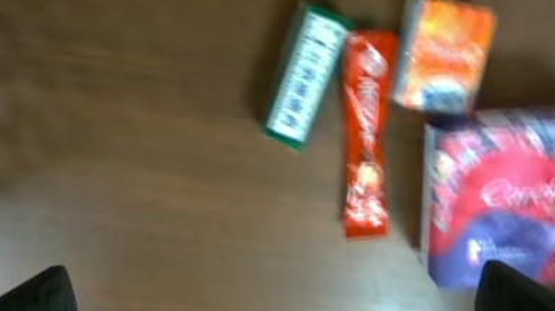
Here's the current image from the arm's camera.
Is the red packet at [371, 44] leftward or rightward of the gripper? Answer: right
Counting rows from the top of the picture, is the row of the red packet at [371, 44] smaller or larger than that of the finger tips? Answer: smaller
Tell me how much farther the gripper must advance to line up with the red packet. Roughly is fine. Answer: 25 cm
